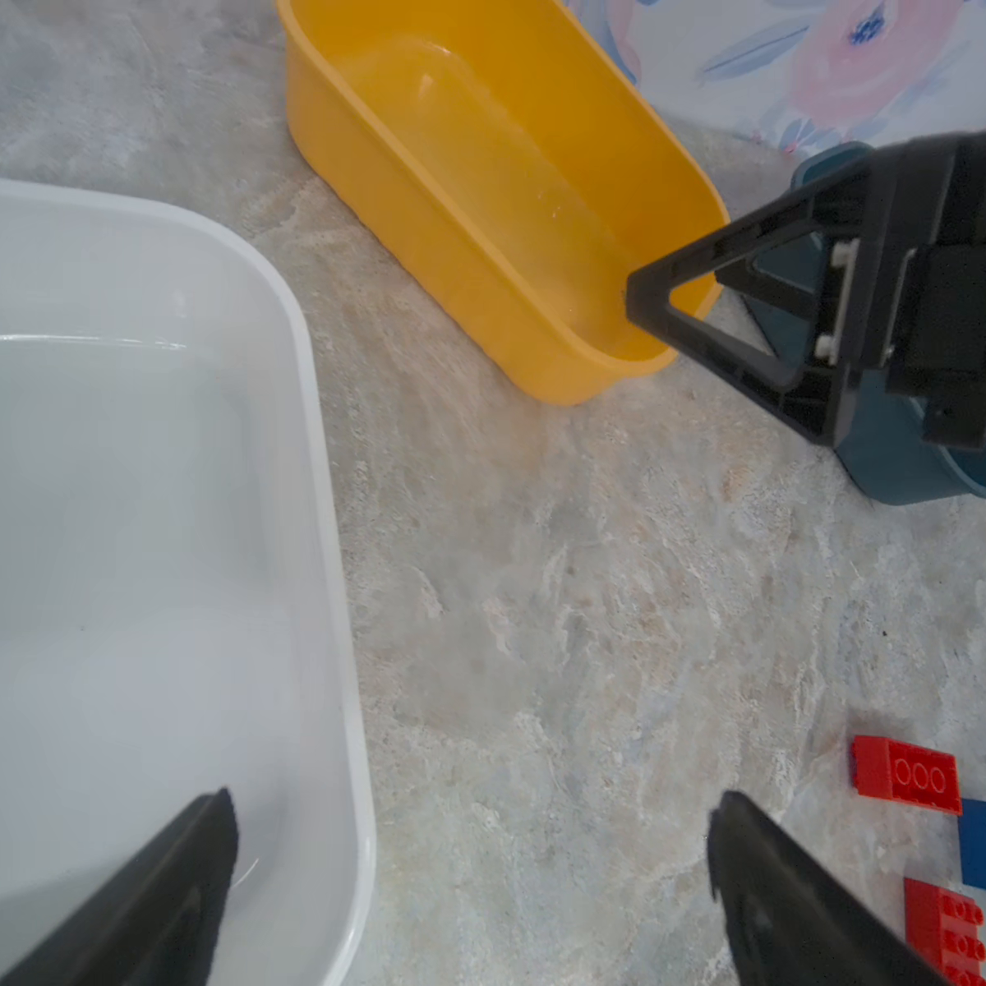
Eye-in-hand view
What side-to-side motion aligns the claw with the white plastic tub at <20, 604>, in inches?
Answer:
6.2 inches to the left.
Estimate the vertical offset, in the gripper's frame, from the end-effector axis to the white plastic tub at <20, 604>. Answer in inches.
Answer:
Shift 1.1 inches down.
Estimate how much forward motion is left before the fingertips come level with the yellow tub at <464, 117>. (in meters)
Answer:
0.350 meters from the fingertips.
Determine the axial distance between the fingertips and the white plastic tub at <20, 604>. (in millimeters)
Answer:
100 millimeters more.
